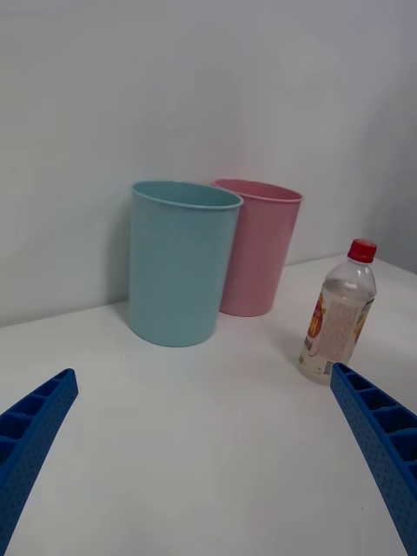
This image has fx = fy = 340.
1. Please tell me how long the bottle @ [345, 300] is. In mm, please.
192 millimeters
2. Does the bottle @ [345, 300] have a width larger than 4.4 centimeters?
Yes
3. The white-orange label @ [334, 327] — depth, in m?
0.416 meters
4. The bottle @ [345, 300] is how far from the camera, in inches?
15.8 inches
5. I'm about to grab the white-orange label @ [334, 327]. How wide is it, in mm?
58 millimeters
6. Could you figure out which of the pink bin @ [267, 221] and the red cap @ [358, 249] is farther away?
The pink bin
